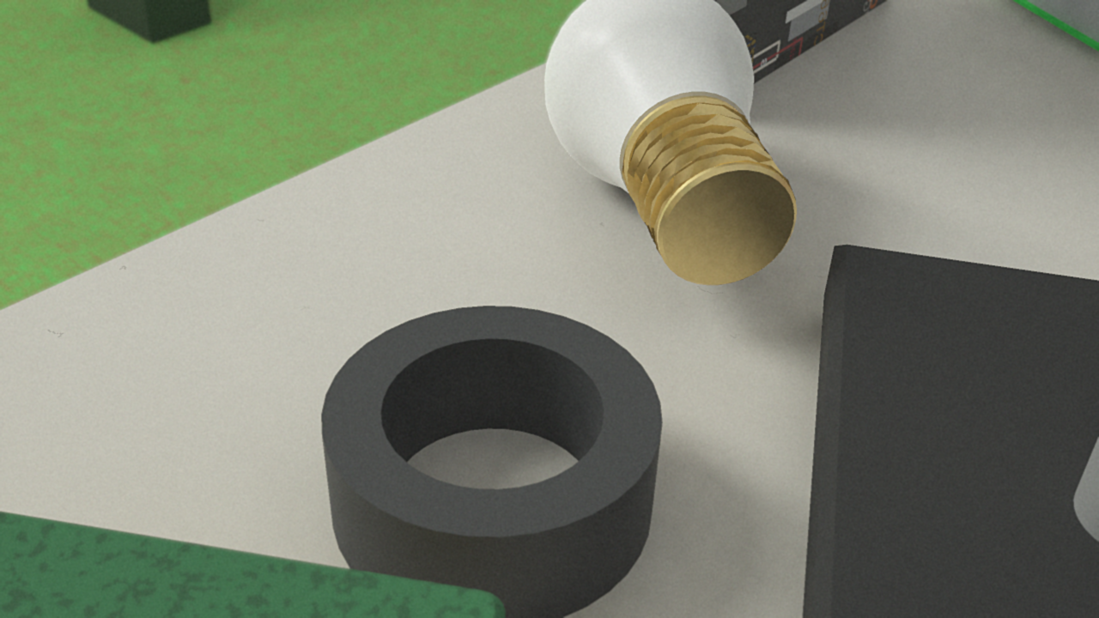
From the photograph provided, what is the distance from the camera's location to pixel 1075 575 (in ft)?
0.511

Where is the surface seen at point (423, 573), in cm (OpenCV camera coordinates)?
(-1.7, 3.5, 16.1)

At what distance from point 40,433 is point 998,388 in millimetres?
151

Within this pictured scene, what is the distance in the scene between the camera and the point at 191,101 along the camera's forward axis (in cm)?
176.4

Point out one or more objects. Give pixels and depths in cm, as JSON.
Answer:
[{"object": "bulb", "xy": [672, 130], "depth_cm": 21.5}]

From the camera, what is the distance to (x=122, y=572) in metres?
0.125

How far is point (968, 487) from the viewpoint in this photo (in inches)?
6.61

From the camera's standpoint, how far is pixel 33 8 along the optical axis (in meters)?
2.004

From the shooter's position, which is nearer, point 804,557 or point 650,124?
point 804,557

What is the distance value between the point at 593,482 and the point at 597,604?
20 mm

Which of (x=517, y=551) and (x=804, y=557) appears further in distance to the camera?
(x=804, y=557)

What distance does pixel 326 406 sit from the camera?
17.3 centimetres

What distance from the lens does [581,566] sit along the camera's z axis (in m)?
0.164

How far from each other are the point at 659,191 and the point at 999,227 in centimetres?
8.5

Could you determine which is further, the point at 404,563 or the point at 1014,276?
the point at 1014,276

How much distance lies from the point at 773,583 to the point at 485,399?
0.174 feet

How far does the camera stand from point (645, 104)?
0.222 metres

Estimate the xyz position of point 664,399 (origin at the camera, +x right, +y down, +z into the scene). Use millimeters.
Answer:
(19, 15, 205)
